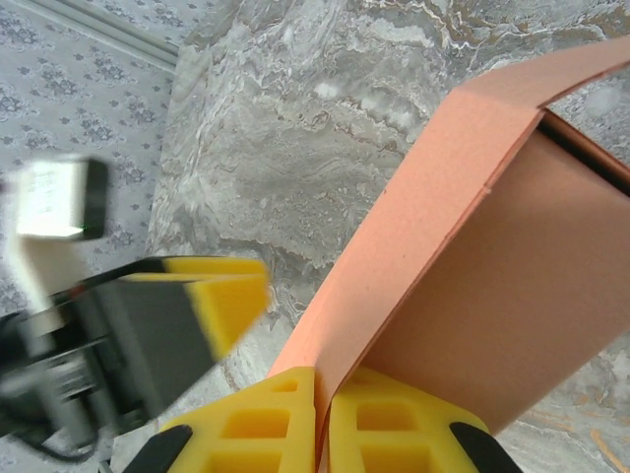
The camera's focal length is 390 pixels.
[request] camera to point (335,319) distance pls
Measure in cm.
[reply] roughly 9 cm
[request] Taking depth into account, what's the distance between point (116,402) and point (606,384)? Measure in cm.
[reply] roughly 19 cm
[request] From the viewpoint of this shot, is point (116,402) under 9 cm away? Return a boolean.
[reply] false
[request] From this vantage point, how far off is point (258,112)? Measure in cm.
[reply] roughly 40 cm
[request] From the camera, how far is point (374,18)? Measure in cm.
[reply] roughly 28 cm
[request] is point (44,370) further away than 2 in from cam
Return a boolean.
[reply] true
